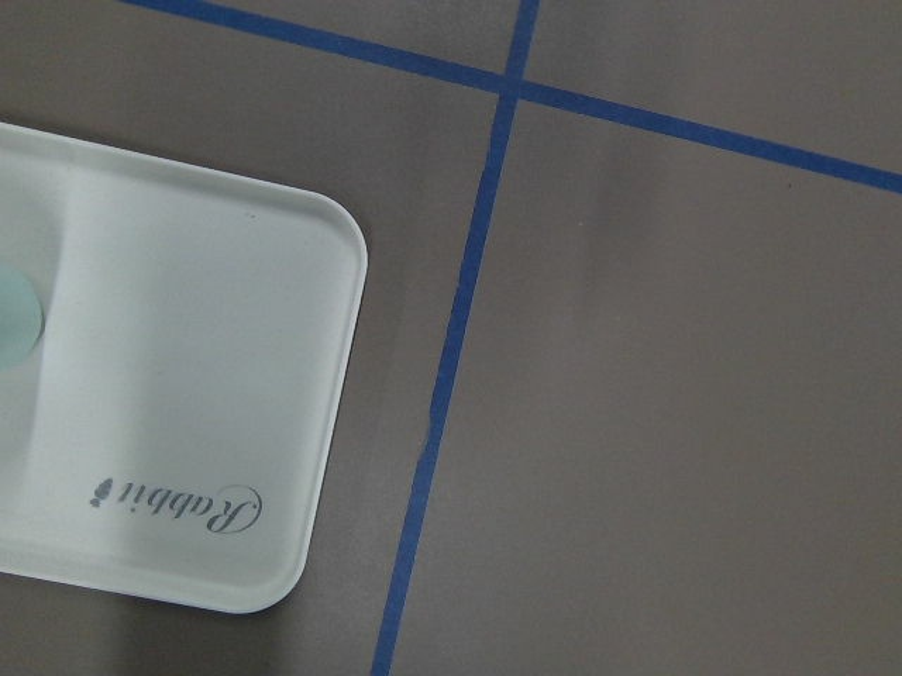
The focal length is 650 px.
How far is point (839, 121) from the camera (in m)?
0.362
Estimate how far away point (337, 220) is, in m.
0.342
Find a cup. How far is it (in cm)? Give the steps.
Location: (14, 316)
Edges: (22, 275), (22, 361)
Apparent span = 361 - 275 = 86 px
True span ≈ 4.5 cm
Depth = focal length × true span / apparent span = 650 × 4.5 / 86 = 34.0 cm
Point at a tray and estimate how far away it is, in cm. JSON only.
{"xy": [171, 395], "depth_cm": 34.5}
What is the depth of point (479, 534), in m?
0.364
